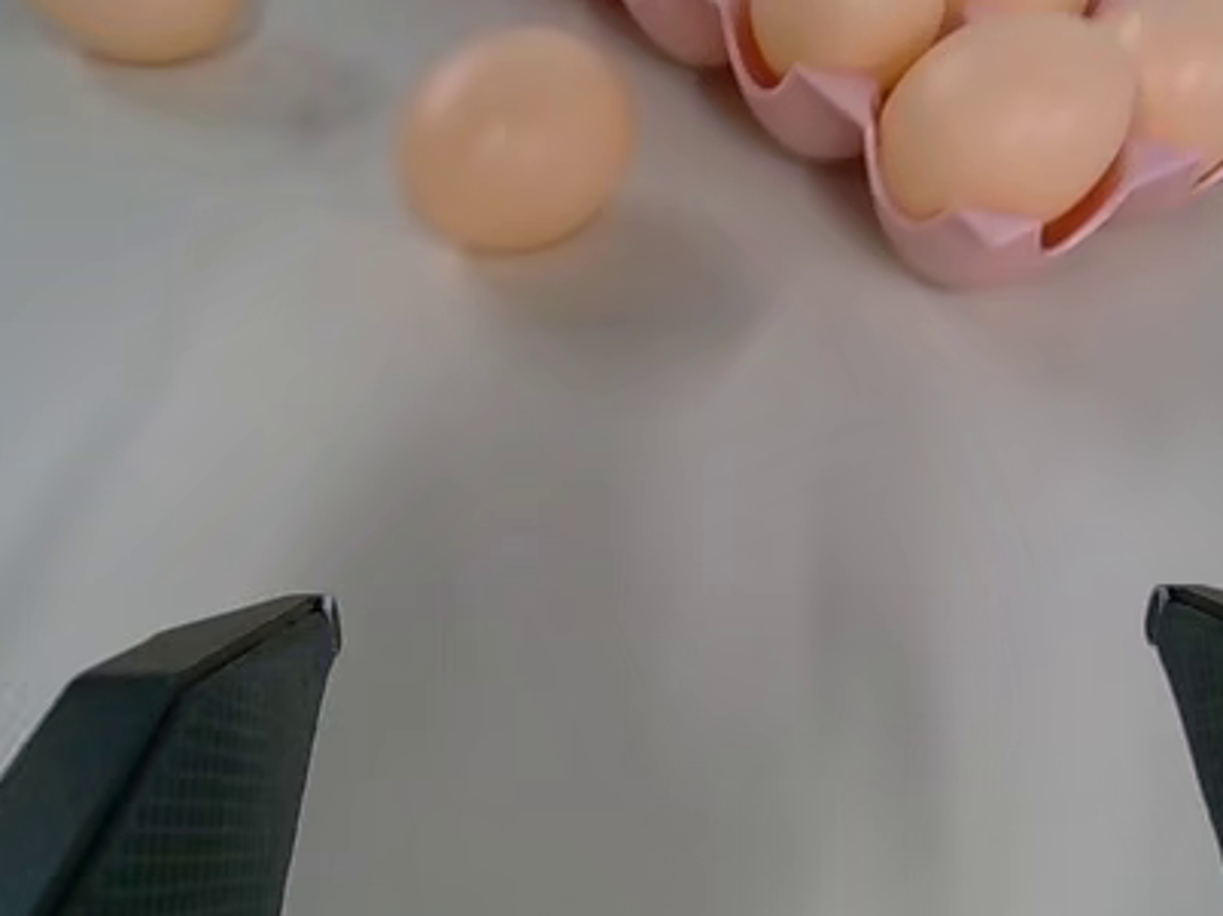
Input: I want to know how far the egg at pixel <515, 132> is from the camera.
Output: Approximately 219 mm.
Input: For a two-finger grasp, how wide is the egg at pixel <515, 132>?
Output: Approximately 45 mm.
